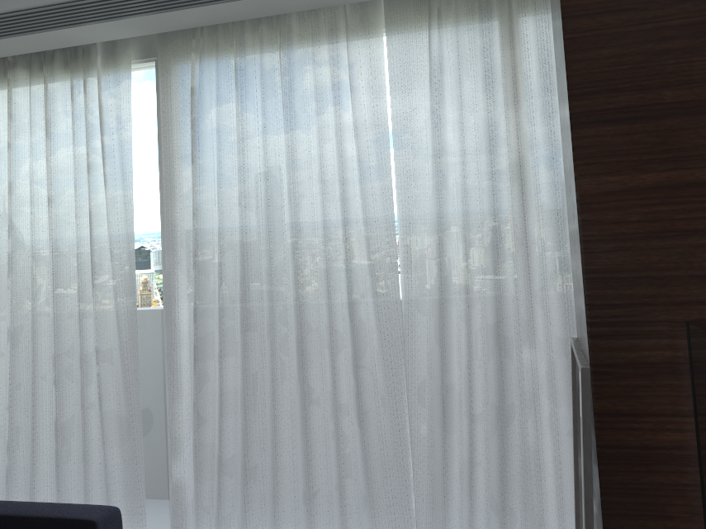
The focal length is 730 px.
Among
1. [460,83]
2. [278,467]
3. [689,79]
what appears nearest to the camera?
[689,79]

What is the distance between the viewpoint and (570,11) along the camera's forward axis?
1.33 meters

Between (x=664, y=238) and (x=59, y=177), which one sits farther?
(x=59, y=177)

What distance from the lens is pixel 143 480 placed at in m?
3.50

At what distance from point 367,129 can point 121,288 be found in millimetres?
1425

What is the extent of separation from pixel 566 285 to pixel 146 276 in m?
1.99

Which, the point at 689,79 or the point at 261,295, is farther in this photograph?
the point at 261,295

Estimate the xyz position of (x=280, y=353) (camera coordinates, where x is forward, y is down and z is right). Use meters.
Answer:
(3.28, 0.39, -0.32)

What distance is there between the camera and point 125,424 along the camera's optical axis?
11.6ft

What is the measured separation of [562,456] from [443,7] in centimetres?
193

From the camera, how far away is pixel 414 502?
10.3 ft

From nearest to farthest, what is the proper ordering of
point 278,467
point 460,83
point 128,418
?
1. point 460,83
2. point 278,467
3. point 128,418

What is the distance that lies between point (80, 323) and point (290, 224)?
120 centimetres

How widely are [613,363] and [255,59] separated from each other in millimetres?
2464

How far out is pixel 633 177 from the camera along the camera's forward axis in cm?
131

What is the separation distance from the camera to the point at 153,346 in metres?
3.60

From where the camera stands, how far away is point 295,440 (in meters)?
3.30

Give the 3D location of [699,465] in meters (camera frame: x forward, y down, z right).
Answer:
(1.21, 0.32, 0.55)

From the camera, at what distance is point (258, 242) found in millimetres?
3315

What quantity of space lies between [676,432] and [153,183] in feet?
9.38

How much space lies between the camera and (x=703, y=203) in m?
1.29

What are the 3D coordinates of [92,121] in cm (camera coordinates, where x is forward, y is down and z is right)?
(353, -70, -129)

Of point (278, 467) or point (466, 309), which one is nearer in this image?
point (466, 309)
